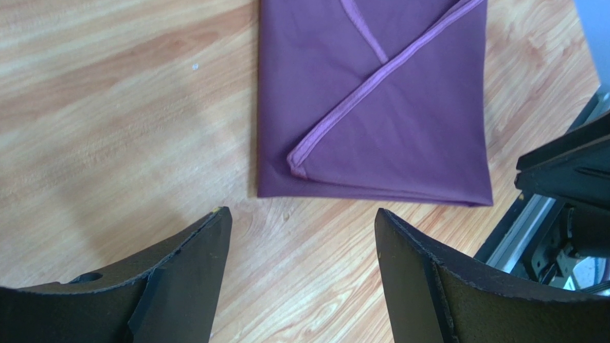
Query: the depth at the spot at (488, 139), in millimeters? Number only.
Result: 337
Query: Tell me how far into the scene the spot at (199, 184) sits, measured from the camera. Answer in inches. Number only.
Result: 7.4
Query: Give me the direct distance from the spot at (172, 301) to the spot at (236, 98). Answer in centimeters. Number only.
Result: 14.2
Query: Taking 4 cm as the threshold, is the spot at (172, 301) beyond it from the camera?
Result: Yes.
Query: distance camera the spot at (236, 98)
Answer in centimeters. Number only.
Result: 20.3
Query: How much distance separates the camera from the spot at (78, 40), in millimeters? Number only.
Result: 164
